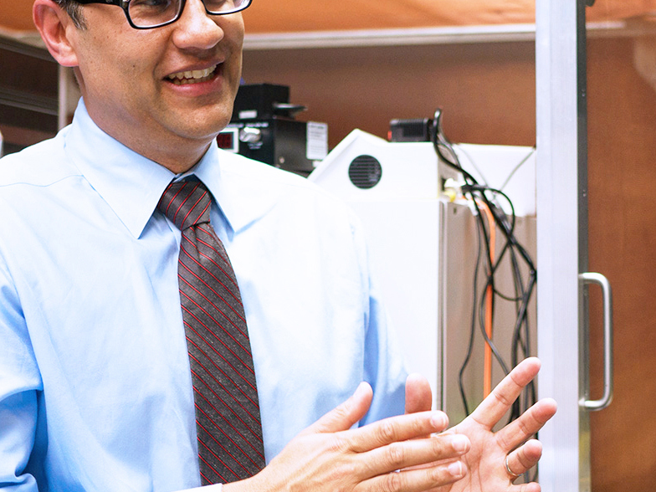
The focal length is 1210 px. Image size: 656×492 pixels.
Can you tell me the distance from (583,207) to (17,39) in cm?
151

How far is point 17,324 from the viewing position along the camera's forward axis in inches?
52.9

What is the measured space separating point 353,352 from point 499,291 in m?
0.97

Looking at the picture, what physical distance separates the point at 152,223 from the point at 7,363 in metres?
0.27

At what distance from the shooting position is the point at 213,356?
1.41 metres

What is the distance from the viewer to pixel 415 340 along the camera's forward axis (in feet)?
7.20

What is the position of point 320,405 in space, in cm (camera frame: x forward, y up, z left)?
(149, -20, 1)

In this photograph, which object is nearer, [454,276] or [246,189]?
[246,189]

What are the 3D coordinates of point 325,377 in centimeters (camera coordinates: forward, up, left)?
(150, -16, 0)

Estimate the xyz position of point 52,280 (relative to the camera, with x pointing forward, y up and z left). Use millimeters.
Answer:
(1388, -40, 318)

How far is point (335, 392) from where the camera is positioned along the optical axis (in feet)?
4.93

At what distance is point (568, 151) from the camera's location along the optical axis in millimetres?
1533

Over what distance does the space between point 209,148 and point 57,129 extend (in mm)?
1250

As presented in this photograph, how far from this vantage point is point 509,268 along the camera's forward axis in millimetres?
2496

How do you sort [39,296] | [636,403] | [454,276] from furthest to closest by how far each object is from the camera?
[454,276]
[636,403]
[39,296]

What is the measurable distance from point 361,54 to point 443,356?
1001mm

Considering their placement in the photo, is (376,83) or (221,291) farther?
(376,83)

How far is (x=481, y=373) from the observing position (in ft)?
7.86

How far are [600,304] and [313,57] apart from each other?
1330 mm

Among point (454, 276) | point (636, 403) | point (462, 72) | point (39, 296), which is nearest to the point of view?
point (39, 296)

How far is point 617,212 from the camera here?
1.83 m

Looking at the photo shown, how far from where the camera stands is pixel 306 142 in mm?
2511
